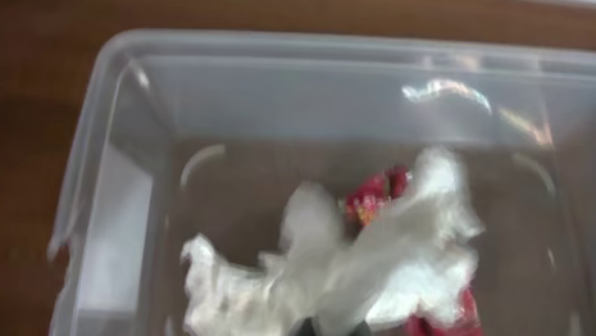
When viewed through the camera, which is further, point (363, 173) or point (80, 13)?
point (80, 13)

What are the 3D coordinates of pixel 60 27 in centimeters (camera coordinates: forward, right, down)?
(35.1, -18.6, -11.0)

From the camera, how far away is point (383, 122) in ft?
0.963

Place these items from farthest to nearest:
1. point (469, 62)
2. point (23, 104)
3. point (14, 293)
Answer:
point (23, 104), point (14, 293), point (469, 62)

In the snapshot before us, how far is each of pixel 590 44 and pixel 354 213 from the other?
27.7 cm

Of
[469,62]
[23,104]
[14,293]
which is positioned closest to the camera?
[469,62]

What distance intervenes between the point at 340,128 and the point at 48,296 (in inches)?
8.70

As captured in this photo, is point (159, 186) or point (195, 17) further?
point (195, 17)

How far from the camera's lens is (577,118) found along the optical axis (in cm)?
27.2

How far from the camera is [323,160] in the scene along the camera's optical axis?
0.308m

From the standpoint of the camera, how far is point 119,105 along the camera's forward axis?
0.735ft

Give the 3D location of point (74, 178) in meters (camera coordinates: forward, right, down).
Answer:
(0.195, -0.099, 0.005)

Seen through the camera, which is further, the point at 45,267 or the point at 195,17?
the point at 195,17

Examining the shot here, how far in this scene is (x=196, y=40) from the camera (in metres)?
0.227

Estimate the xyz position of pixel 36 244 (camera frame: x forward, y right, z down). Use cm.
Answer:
(28.6, -17.2, 5.1)

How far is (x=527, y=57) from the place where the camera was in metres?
0.233

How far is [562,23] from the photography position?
36.1cm

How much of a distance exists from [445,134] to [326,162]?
0.091 m

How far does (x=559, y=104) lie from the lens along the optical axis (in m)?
0.262

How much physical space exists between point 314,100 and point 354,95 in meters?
0.026

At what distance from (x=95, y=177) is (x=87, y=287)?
0.051 meters

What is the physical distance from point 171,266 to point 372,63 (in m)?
0.181

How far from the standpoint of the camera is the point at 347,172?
305 millimetres
